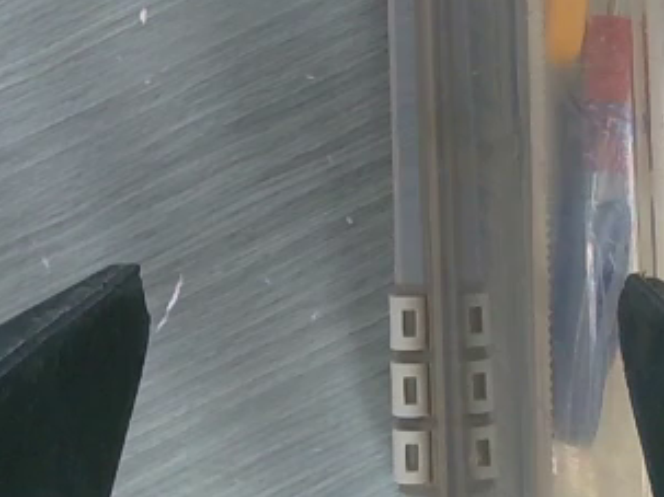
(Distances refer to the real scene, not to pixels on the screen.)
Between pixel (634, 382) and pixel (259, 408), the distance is 24.7 centimetres.
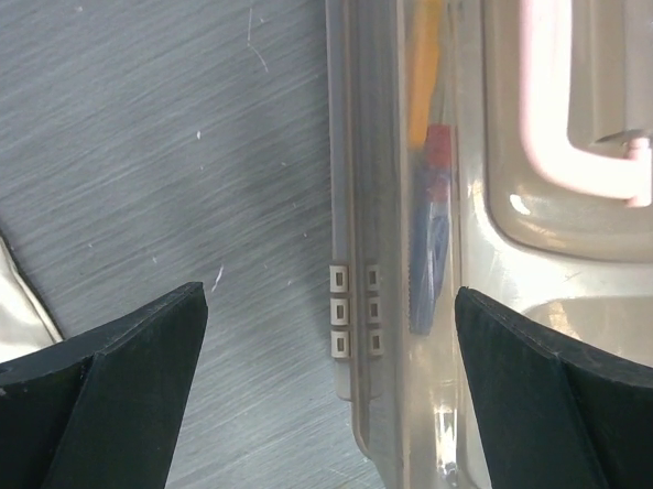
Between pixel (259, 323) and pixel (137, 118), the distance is 20.1 centimetres.
